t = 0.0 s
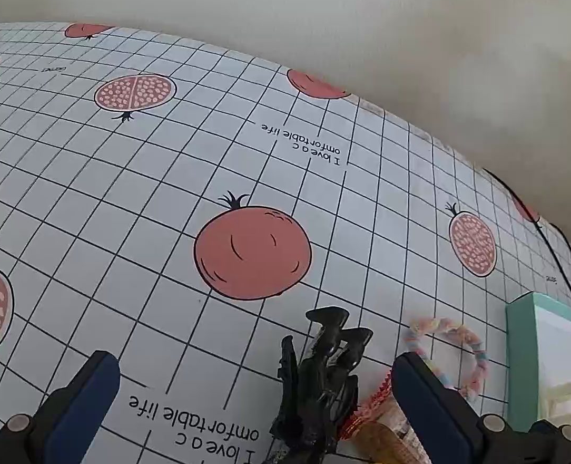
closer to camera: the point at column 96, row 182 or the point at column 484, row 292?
The point at column 96, row 182 is closer to the camera.
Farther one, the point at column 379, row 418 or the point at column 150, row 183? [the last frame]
The point at column 150, row 183 is further away.
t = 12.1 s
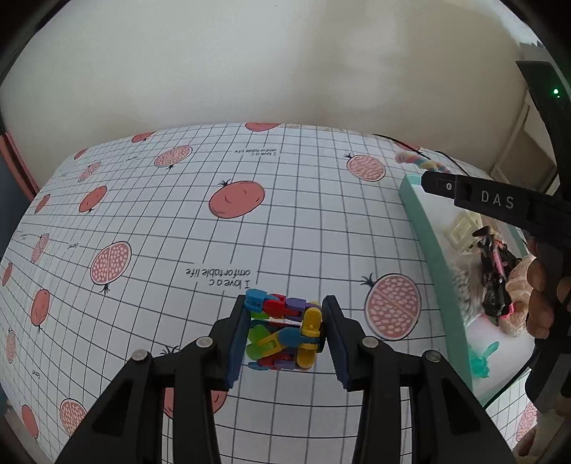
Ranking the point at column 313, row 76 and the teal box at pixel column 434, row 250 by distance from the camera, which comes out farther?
The point at column 313, row 76 is the more distant one.
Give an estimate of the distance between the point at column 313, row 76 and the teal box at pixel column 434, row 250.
Straight line: 0.399 m.
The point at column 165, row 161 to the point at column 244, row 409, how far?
Straight line: 0.375 m.
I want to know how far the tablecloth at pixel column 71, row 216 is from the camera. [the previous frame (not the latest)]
0.169 m.
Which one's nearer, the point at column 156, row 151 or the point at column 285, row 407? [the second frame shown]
Should be the point at column 285, row 407.
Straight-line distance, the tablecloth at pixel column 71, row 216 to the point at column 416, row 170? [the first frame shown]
They're about 0.283 m apart.
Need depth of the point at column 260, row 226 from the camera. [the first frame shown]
Roughly 0.202 m.
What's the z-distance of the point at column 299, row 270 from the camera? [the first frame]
About 0.193 m.
